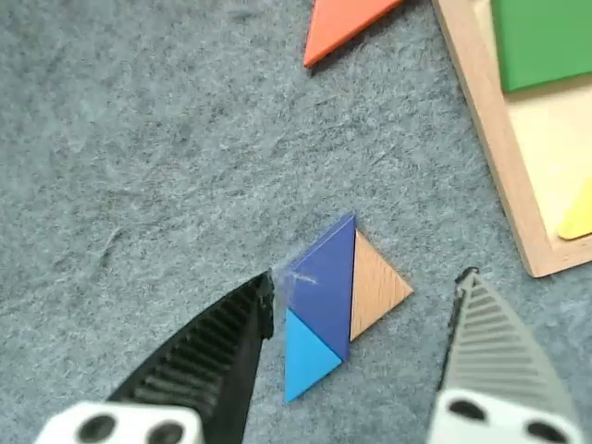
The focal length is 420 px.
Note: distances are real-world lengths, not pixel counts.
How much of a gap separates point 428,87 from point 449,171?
3.3 centimetres

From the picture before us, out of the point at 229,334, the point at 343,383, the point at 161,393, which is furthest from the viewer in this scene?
the point at 343,383

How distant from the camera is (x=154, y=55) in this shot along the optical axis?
16.6cm

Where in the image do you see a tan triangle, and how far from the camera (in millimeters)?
[376, 288], 170 millimeters

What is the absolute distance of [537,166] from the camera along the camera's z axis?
15.9 cm

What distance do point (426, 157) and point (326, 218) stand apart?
1.82 inches

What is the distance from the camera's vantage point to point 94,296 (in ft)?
0.633

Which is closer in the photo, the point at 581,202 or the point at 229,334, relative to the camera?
the point at 229,334

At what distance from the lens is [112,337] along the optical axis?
0.197 meters

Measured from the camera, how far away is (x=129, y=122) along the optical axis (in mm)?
172

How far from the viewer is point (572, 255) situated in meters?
0.161

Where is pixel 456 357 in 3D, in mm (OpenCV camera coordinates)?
(33, 28, 87)

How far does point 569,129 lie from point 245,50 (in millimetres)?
125

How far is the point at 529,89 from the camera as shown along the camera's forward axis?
0.153 meters

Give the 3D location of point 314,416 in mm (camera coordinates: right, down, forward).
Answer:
(9, 91, 197)

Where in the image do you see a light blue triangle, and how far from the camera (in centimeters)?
(306, 356), 18.0 centimeters

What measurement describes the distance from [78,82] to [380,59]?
0.400ft

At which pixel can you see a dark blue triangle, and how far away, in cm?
(324, 278), 17.1 cm

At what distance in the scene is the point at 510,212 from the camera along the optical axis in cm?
16.1

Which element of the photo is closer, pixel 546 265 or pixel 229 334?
pixel 229 334
